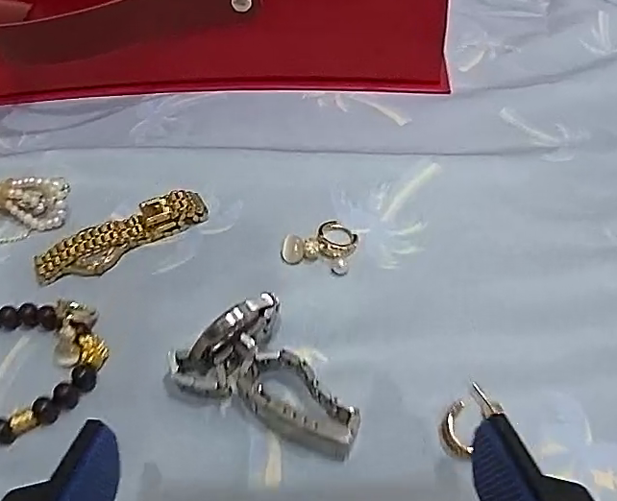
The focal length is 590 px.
Estimate how far from the lens the point at (532, 191) is. I need it in millimeters. No need to be exact.
226 millimetres.

Compute the depth of the point at (241, 250) in camera coordinates. I need it in millimeters. No need to be exact.
212 millimetres.

The point at (611, 281) and the point at (585, 182): distance, in millimeters? No need to be exact.
55 millimetres.

How far back from the lens is the point at (267, 429), in millimeters? No need to be exact.
162 millimetres.

Does the gap between the lens and the point at (403, 361) exceed 81 millimetres?
Yes.

Please estimate how far the point at (267, 429) lies from the point at (241, 250). I need it in millimeters. No need to be exact.
72 millimetres.

What's the camera depth reading for the point at (611, 281), in millimeters? No need to be exact.
192 millimetres.

How far from the camera would you say the point at (302, 270) is, in millimeters? No need to be exact.
204 millimetres.

